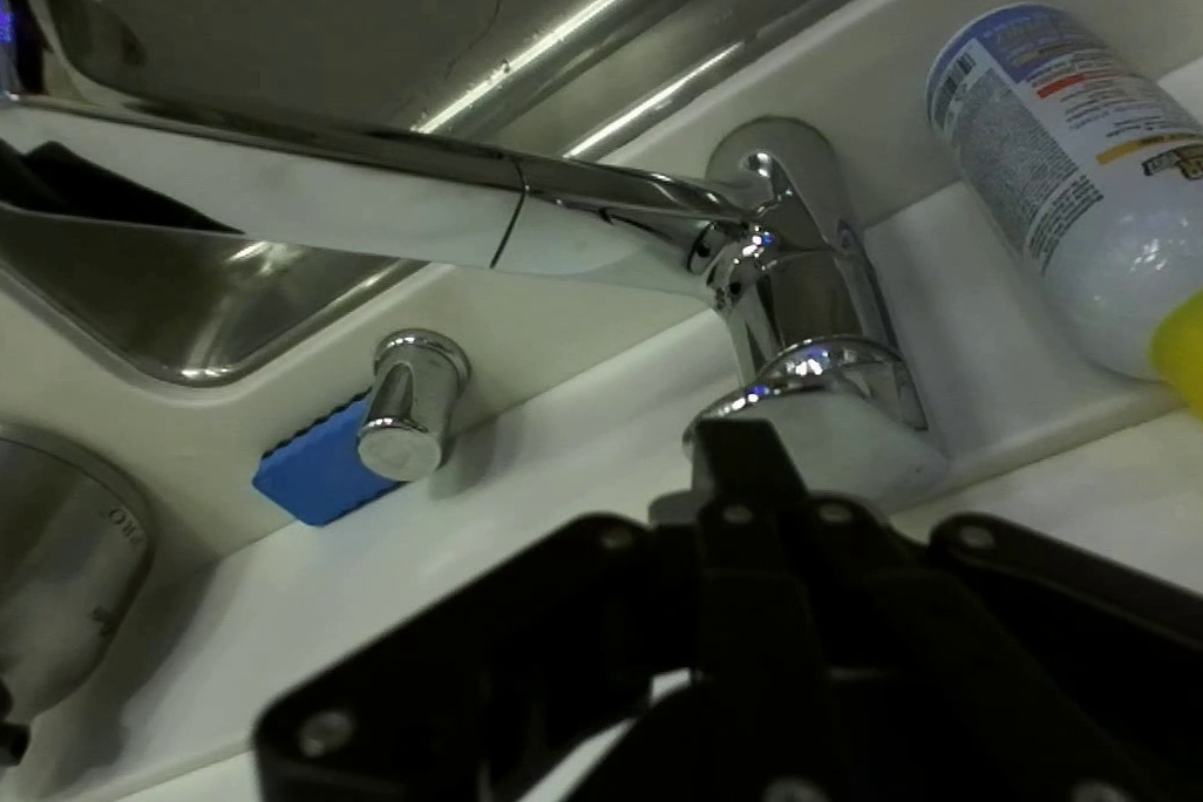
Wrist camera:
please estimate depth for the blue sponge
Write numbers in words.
fifty centimetres
